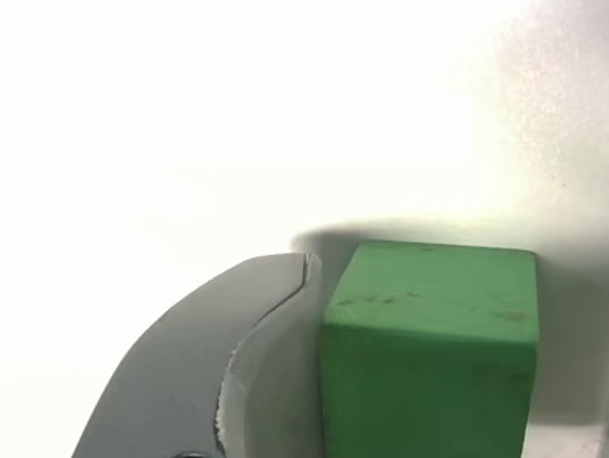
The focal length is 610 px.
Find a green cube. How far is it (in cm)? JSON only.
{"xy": [431, 366], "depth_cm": 11.3}
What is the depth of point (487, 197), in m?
0.135
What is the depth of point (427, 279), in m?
0.128
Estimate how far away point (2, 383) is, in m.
0.213
